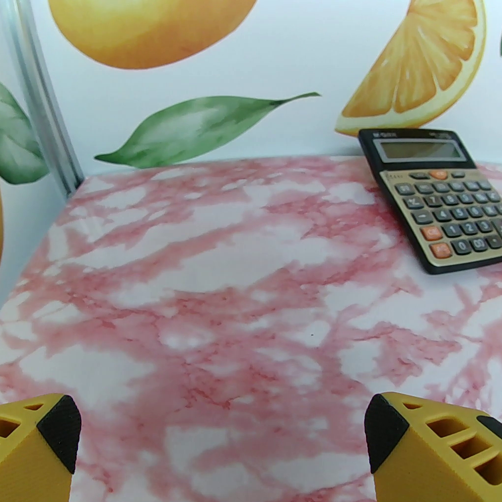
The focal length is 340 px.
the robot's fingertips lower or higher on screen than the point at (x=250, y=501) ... Higher.
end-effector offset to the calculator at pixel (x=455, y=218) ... Right by 0.219 metres, up by 0.004 metres, forward by 0.153 metres.
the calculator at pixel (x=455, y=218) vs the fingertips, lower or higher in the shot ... Higher.
